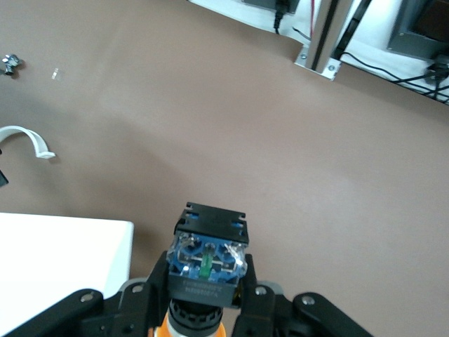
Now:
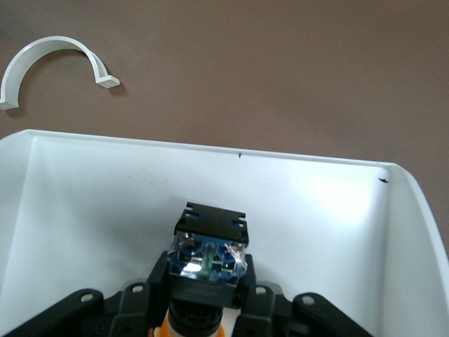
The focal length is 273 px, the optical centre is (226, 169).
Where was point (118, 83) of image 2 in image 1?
[53, 155]
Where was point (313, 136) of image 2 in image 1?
[180, 185]
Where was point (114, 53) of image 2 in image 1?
[51, 133]
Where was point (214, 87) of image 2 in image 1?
[116, 154]
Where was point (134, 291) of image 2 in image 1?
on the gripper
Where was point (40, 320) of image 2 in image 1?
on the gripper
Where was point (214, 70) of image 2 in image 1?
[116, 142]
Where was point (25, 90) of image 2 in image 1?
out of view
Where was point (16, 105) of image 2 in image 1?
out of view
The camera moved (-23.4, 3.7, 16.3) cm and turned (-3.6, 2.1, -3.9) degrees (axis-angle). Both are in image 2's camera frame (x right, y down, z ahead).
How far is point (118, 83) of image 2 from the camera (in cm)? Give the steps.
In image 1: (53, 155)
Lens distortion: small
Without the rotation = (53, 155) rotated by (3.6, -2.1, 3.9) degrees = (39, 125)
Disparity in x = 39 - 118 = -79 px
Pixels from centre = 39 - 226 = -187 px
Depth = (focal length × move right - pixels from centre × move ahead) / disparity = (273 × (-23.4) - (-187) × 16.3) / (-79) = (-6388.2 - (-3048.1)) / (-79) = -3340.1 / (-79) = 42.3 cm
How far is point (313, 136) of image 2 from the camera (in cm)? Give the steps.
In image 1: (180, 185)
Lens distortion: small
Without the rotation = (180, 185) rotated by (3.6, -2.1, 3.9) degrees = (169, 164)
Disparity in x = 169 - 313 = -144 px
Pixels from centre = 169 - 226 = -57 px
Depth = (focal length × move right - pixels from centre × move ahead) / disparity = (273 × (-23.4) - (-57) × 16.3) / (-144) = (-6388.2 - (-929.1)) / (-144) = -5459.1 / (-144) = 37.9 cm
